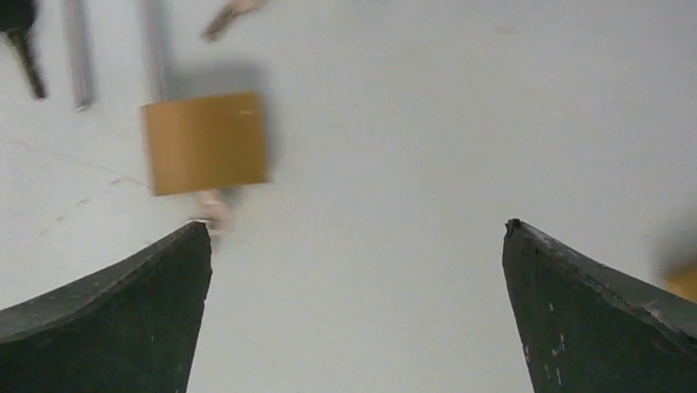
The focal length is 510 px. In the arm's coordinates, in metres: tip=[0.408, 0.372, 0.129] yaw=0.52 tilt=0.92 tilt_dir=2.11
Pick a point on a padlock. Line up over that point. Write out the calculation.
Padlock: pixel (203, 132)
Spot straight below the gripper: (361, 215)
Error right in the picture ≈ -0.074 m
Error up in the picture ≈ 0.040 m
Picture right, in the arm's axes = (cos(yaw), sin(yaw)) = (cos(0.52), sin(0.52)) = (0.868, 0.497)
Picture up, in the arm's axes = (-sin(yaw), cos(yaw)) = (-0.497, 0.868)
Move = error right * picture right + error up * picture up = -0.074 * (0.868, 0.497) + 0.040 * (-0.497, 0.868) = (-0.084, -0.002) m
Target = tip + move = (0.408, 0.372) + (-0.084, -0.002) = (0.324, 0.370) m
Length of the move = sqrt((-0.084)^2 + (-0.002)^2) = 0.084 m
Lined up already (within 0.02 m)? 0.084 >= 0.02, so no
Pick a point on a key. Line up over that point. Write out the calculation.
Key: pixel (4, 2)
Spot straight below the gripper: (361, 215)
Error right in the picture ≈ -0.172 m
Error up in the picture ≈ 0.102 m
Picture right, in the arm's axes = (cos(yaw), sin(yaw)) = (cos(0.52), sin(0.52)) = (0.868, 0.497)
Picture up, in the arm's axes = (-sin(yaw), cos(yaw)) = (-0.497, 0.868)
Move = error right * picture right + error up * picture up = -0.172 * (0.868, 0.497) + 0.102 * (-0.497, 0.868) = (-0.200, 0.003) m
Target = tip + move = (0.408, 0.372) + (-0.200, 0.003) = (0.208, 0.375) m
Length of the move = sqrt((-0.200)^2 + 0.003^2) = 0.200 m
Lined up already (within 0.02 m)? 0.200 >= 0.02, so no
